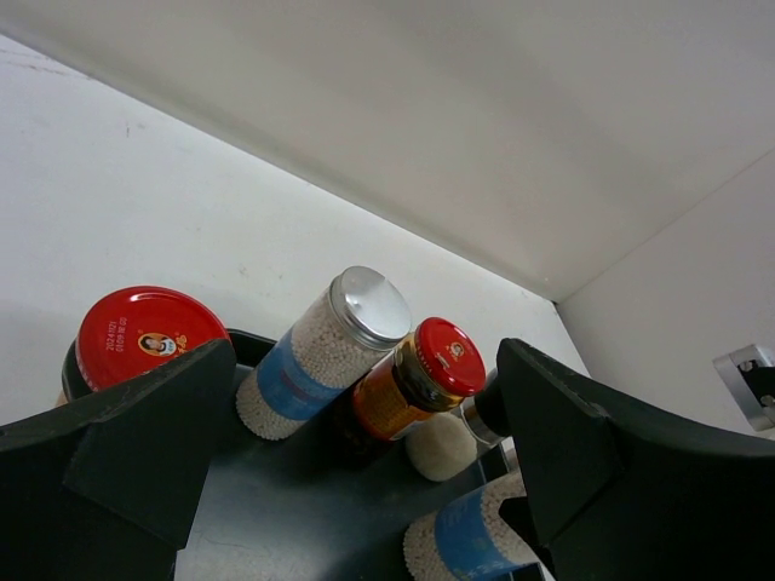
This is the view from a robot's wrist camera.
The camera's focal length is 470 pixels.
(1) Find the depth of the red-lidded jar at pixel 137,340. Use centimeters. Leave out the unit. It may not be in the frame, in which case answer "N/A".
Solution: 20.1
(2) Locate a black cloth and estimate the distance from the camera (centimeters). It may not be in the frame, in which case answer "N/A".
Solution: N/A
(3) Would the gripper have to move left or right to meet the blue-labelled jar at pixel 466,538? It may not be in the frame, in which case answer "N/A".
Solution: right
